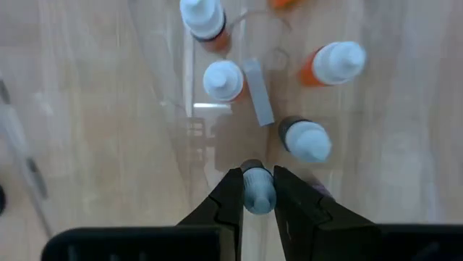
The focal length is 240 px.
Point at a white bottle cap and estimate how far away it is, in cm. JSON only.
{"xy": [203, 17], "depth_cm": 9.0}
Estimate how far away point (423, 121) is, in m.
0.127
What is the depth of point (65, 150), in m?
0.142
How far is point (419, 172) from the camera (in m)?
0.130
